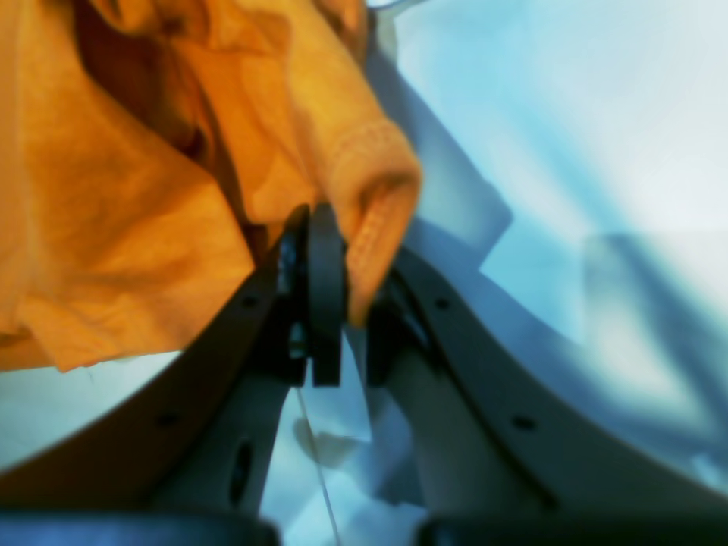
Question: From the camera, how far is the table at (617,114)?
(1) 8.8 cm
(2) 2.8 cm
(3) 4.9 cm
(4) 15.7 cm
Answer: 1

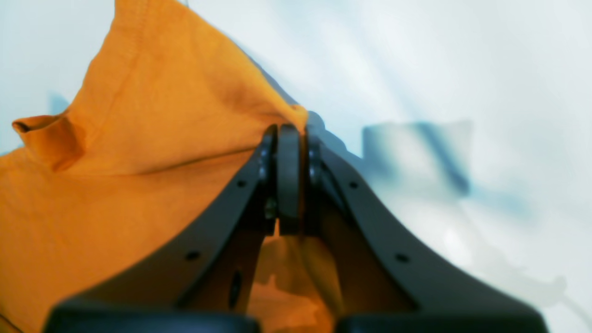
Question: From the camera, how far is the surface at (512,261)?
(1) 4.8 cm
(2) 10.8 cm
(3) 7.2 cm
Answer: 2

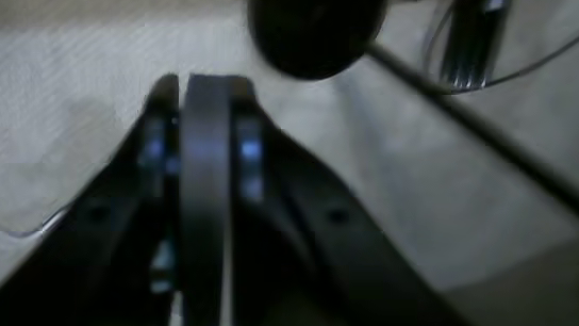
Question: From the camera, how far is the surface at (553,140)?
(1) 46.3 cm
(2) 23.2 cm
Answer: 1

